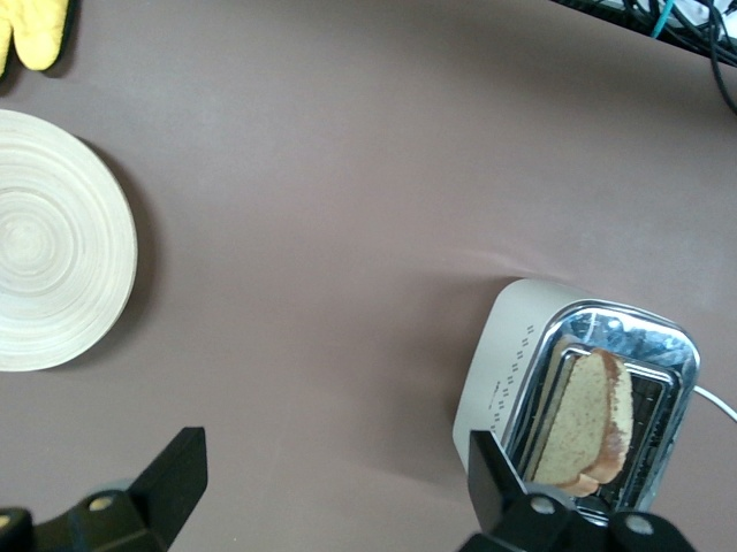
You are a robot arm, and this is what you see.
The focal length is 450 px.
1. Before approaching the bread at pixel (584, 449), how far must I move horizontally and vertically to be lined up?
You'd go 0.177 m right and 0.093 m down.
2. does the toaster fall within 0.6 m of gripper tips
yep
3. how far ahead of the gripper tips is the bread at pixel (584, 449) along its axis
Around 0.167 m forward.
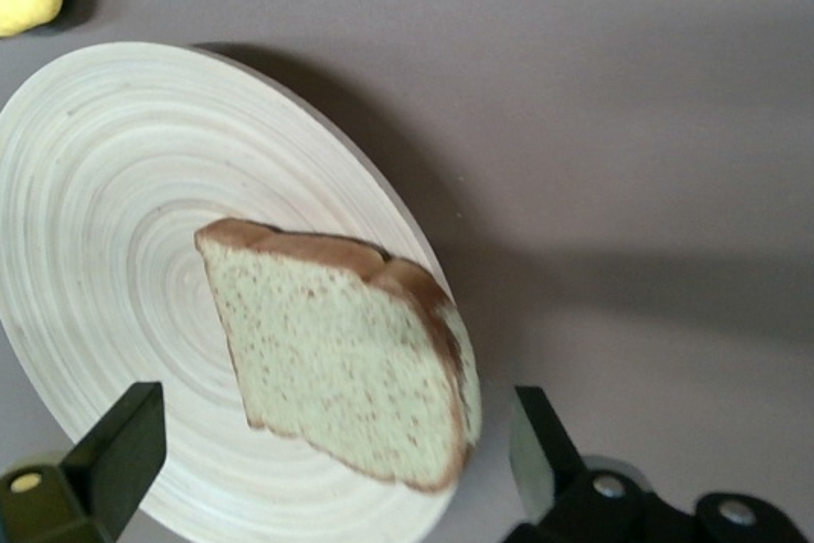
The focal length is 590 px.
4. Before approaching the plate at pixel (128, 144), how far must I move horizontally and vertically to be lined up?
You'd go 0.114 m left and 0.064 m up.
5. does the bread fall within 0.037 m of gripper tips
nope
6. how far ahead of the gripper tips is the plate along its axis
Around 0.139 m forward.
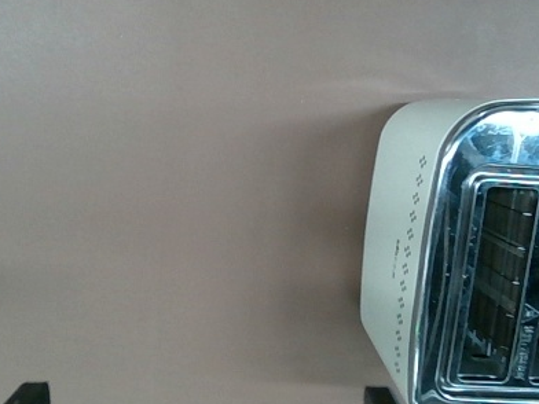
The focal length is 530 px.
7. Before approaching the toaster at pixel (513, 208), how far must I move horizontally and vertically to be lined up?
You'd go 0.194 m right and 0.034 m up.
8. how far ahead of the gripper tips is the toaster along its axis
Around 0.200 m forward.
